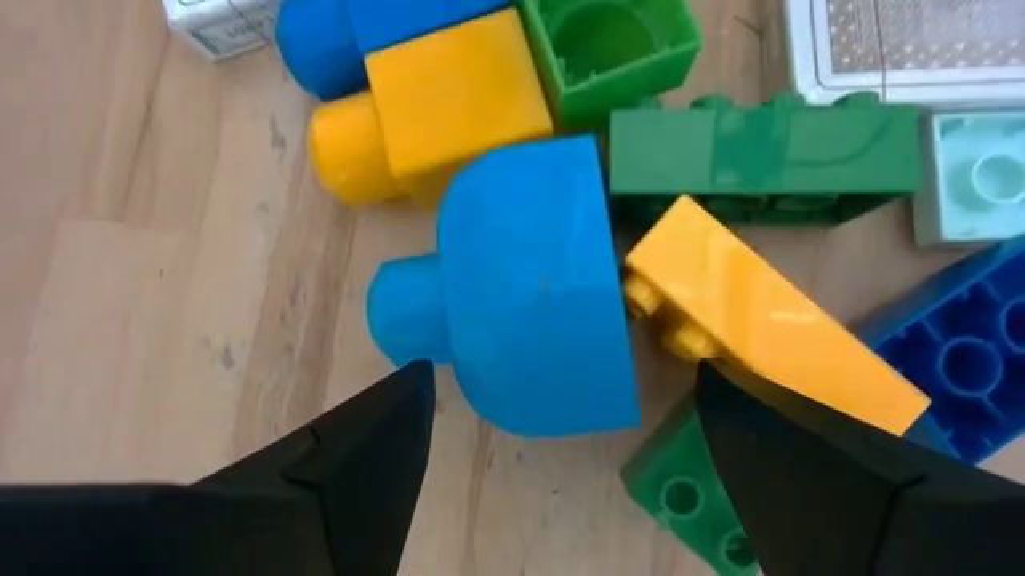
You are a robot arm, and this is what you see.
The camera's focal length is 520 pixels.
In a NumPy image array indexed as img[row, col] with row 0 at the top, is the row index of the green brick at x=788, y=162 larger than that of the yellow brick at x=734, y=314? Format: JSON
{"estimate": "no"}
Drawing a vertical line through the blue plastic brick at x=500, y=306, how many of the green brick at x=788, y=162 and the blue plastic brick at x=500, y=306 lie strictly to its right in the picture: none or one? Format: JSON
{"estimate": "one"}
Cropping slivers off the image's upper edge, which object is lost sooner, the green brick at x=788, y=162 or the yellow brick at x=734, y=314? Format: JSON
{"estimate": "the green brick"}
If objects are stored in an array ordered by image column, with index 0 at the left, which gets the last index: the blue plastic brick at x=500, y=306 or the green brick at x=788, y=162? Format: JSON
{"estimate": "the green brick"}
